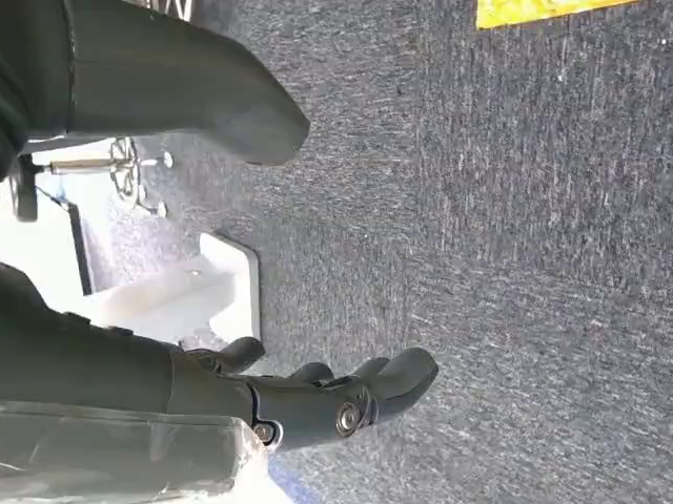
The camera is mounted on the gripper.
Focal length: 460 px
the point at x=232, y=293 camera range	108.4 centimeters
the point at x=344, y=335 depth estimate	85.9 centimeters
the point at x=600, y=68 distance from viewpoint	47.9 centimeters
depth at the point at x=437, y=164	64.2 centimeters
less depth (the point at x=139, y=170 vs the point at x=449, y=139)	the point at x=449, y=139
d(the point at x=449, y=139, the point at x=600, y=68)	18.9 centimeters
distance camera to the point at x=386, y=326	77.6 centimeters
